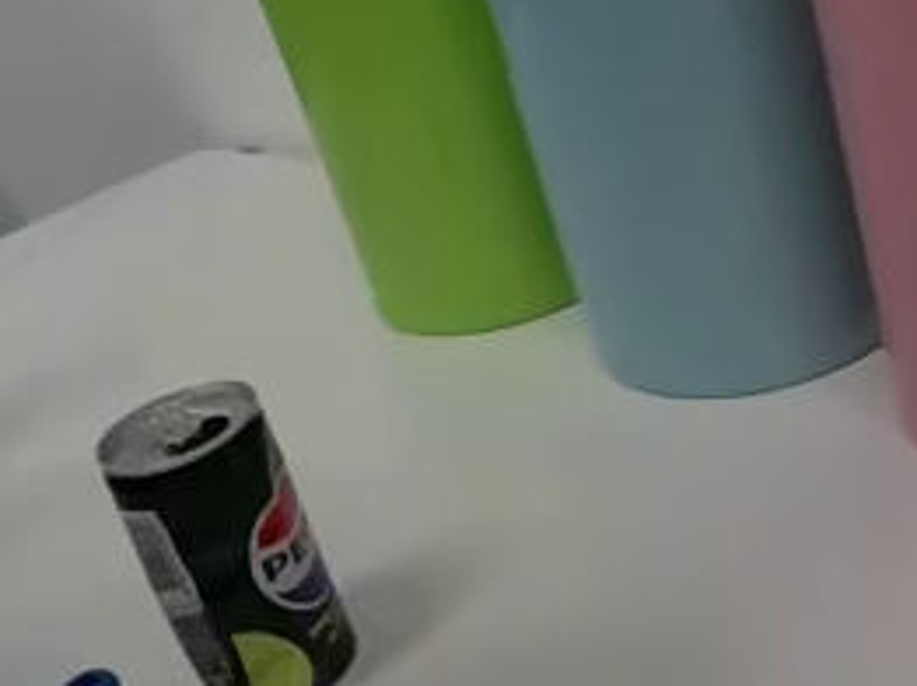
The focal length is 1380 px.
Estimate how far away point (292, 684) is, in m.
0.45
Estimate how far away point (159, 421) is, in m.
0.44
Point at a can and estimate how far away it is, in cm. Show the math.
Position in the image: (229, 554)
Opposite edges: (153, 588), (307, 521)
Span in pixels = √((307 − 153)² + (588 − 521)²) = 168 px
Real span ≈ 5.2 cm
Distance = focal length × real span ÷ span in pixels = 1380 × 5.2 ÷ 168 = 42.7 cm
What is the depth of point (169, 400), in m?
0.45
